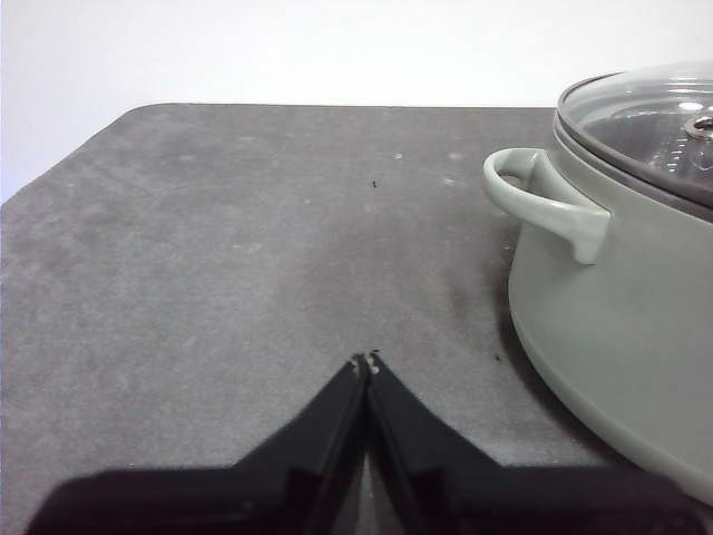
Operator: How far away does pixel x=471, y=175 sit from the point where this was shot?
1) 10 inches
2) 21 inches
3) 5 inches
Robot: 2)
Operator: Please report the distance between the lens and pixel x=331, y=57.
1) 53 inches
2) 28 inches
Robot: 2)
Operator: Depth estimate for pixel x=257, y=341, please.
1) 6 inches
2) 12 inches
3) 9 inches
4) 4 inches
Robot: 2)
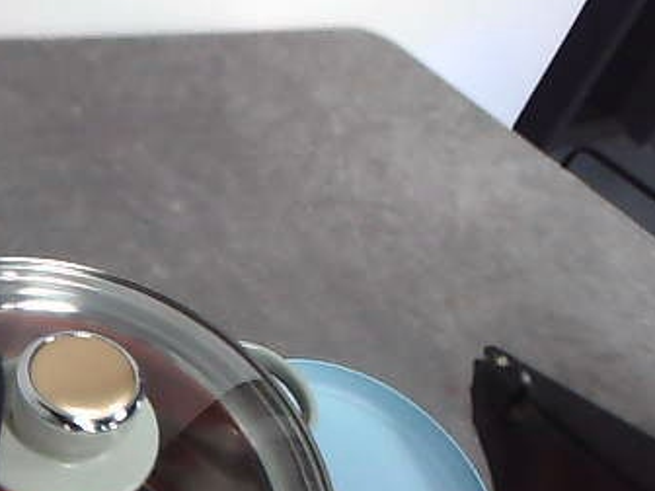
Operator: How far away does pixel x=193, y=275 sit from the point where this was shot?
1) 106 inches
2) 53 inches
3) 26 inches
4) 212 inches
Robot: 3)
Operator: Please report the distance between the lens and pixel x=615, y=367.
1) 19 inches
2) 32 inches
3) 53 inches
4) 11 inches
Robot: 2)
Operator: Depth estimate for pixel x=65, y=24, please.
1) 34 inches
2) 16 inches
Robot: 1)
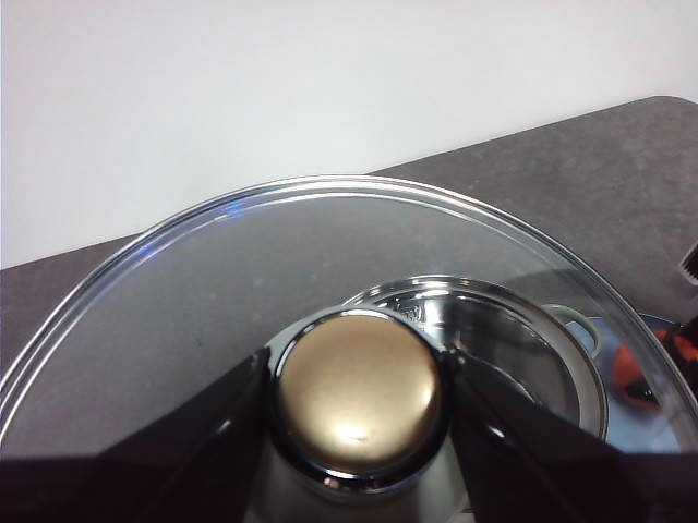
Operator: How far away does pixel x=534, y=491 sit from the point where this was shot?
1) 3 inches
2) 5 inches
Robot: 1)
Operator: Please report the distance between the lens and pixel x=22, y=314.
1) 28 inches
2) 13 inches
Robot: 1)
Operator: Depth estimate for pixel x=494, y=52, please.
1) 64 inches
2) 122 inches
3) 18 inches
4) 34 inches
Robot: 4)
